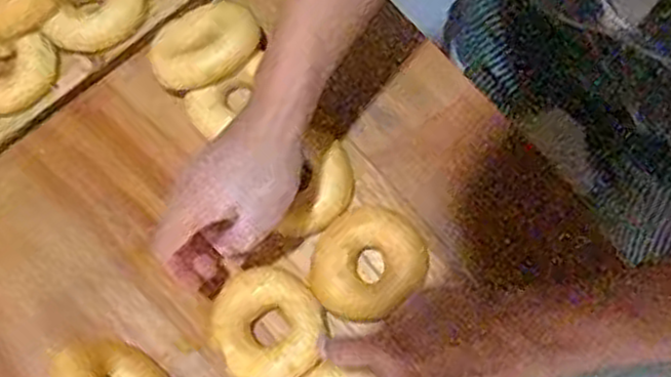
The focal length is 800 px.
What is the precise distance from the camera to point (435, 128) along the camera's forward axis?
696mm

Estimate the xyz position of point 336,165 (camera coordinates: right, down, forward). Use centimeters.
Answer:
(0.1, -1.9, 65.4)

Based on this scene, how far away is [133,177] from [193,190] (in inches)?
7.38

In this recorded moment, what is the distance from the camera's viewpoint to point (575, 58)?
662 mm

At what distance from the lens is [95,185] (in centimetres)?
71.1

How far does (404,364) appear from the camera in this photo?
19.62 inches

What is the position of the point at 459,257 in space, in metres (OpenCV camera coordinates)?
(0.096, 0.054, 0.615)

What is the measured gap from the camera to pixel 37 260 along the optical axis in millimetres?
686

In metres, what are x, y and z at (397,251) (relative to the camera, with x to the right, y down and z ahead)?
(0.049, 0.050, 0.629)

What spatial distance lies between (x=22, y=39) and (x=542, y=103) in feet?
1.466

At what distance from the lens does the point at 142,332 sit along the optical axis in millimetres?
659

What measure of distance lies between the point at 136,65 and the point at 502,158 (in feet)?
1.105

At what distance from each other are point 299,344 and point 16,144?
31.3 cm

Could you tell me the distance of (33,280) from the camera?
681 millimetres

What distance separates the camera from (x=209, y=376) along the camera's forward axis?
63.5 centimetres

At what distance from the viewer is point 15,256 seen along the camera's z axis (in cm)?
68.8

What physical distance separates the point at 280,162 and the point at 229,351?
0.164 metres

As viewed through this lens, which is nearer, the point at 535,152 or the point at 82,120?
the point at 535,152

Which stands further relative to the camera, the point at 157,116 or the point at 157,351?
the point at 157,116

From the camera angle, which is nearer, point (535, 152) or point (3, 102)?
point (535, 152)

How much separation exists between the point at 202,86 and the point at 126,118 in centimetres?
8.7
